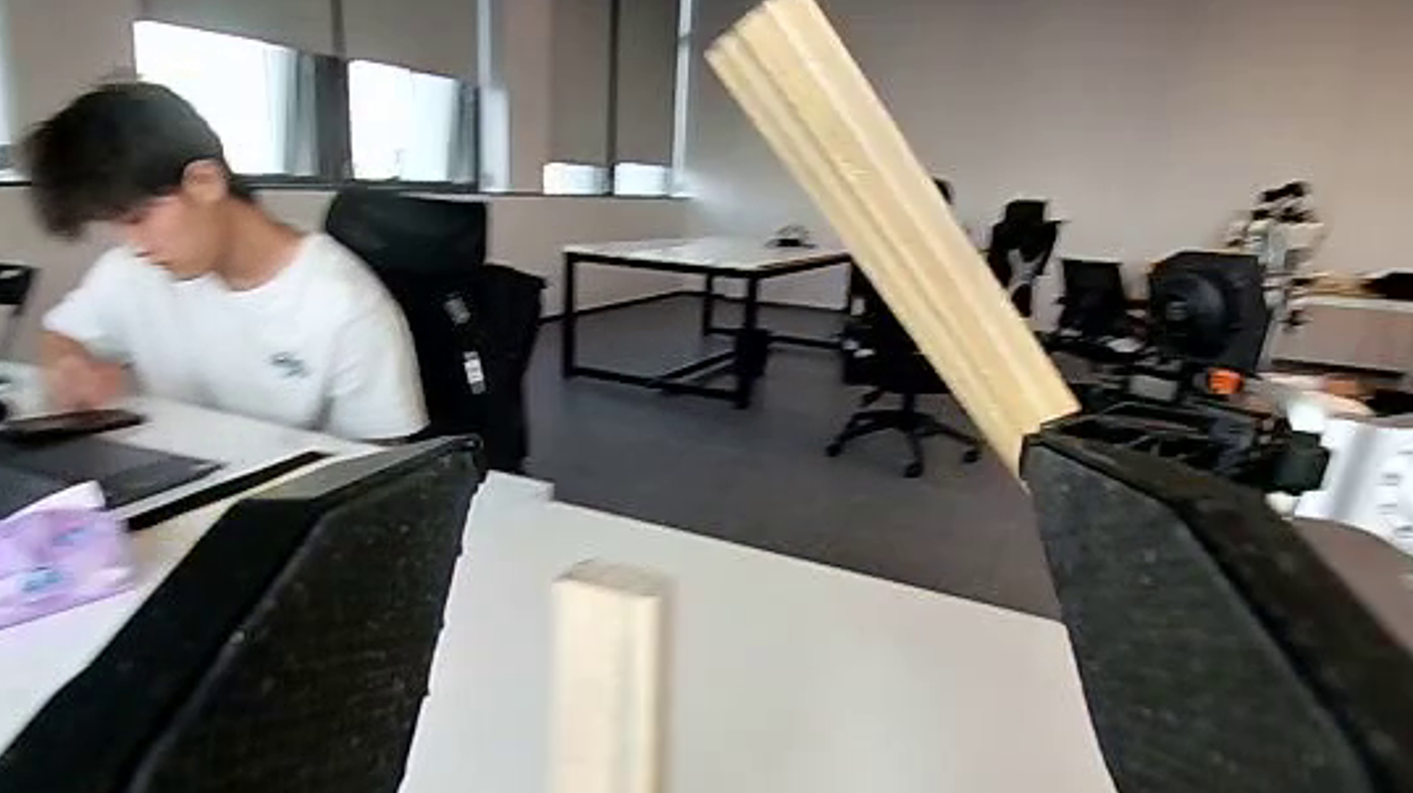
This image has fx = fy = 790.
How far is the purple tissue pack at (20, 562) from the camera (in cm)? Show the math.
Physical span ≈ 7.6 cm
Edges: (6, 518), (38, 615)
Span in the image = sqrt((38 - 6)^2 + (615 - 518)^2) = 102 px
Depth = focal length * physical span / span in the image = 790 * 7.6 / 102 = 58.9 cm
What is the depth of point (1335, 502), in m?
0.340
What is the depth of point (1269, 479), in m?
0.327
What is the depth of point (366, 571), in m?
0.071
